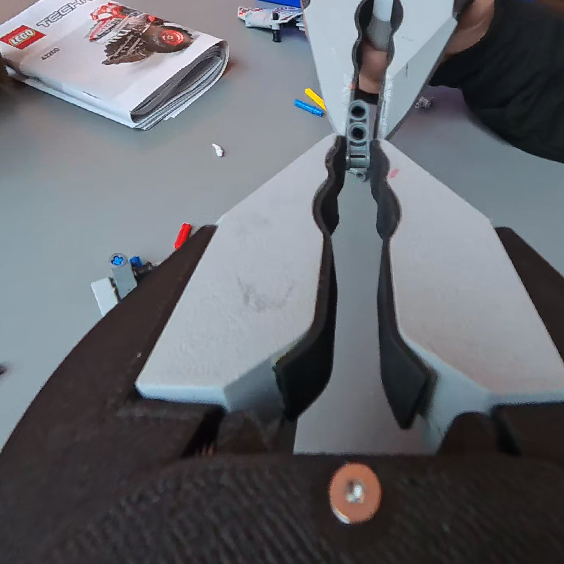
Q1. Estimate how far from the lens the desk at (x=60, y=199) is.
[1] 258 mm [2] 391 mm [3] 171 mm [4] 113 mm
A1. [1]

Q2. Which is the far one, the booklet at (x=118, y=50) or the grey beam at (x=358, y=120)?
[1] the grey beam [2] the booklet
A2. [2]

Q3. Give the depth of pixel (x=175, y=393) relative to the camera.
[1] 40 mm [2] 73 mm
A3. [2]

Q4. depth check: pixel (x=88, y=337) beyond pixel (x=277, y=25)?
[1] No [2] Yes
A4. [1]

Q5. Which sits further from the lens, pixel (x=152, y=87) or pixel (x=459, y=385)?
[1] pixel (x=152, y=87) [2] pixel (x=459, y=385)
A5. [1]

